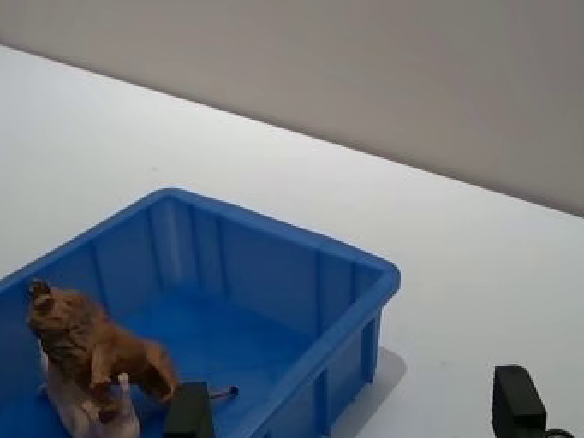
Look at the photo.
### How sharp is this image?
Slightly soft and low resolution

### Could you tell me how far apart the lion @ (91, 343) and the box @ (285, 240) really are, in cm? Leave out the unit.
12.6

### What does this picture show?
A brown toy lion and a pale pinkish object sit in a blue plastic bin on a white surface, with dark gripper fingertips at the bottom of the view.

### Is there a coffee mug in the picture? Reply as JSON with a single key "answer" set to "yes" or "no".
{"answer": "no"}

